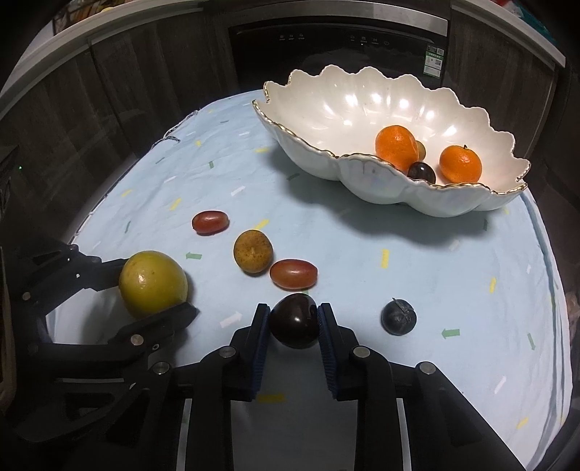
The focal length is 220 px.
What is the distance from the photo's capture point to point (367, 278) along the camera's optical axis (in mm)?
140

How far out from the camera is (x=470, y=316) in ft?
0.37

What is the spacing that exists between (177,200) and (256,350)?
0.18 metres

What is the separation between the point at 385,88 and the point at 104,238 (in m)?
0.42

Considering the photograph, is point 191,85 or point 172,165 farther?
point 191,85

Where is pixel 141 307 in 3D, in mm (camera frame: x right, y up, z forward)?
(-89, -34, 105)

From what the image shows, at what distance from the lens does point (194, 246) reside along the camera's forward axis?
0.544ft

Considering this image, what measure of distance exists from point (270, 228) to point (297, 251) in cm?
3.0

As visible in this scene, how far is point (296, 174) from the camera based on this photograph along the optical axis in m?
0.20

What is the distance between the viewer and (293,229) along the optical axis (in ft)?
0.55

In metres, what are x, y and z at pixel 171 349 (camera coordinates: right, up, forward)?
(-0.080, -0.065, 0.120)

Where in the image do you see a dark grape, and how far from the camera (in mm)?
[422, 172], 155 mm

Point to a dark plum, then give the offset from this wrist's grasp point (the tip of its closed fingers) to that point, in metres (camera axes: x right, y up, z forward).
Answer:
[294, 322], offset (-0.001, 0.000, -0.021)

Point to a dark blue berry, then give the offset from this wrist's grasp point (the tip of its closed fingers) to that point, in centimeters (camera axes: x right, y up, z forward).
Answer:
[397,317], offset (5.8, -0.2, -1.5)

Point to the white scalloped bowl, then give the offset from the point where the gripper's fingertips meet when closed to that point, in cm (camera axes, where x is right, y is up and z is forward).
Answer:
(362,180), offset (3.9, 7.7, -0.7)

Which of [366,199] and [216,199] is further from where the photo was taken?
[216,199]

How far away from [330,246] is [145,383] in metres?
0.14

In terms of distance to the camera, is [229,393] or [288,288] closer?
[229,393]

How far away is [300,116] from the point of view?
228 mm

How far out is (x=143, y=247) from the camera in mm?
169

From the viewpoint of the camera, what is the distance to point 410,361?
4.19 inches
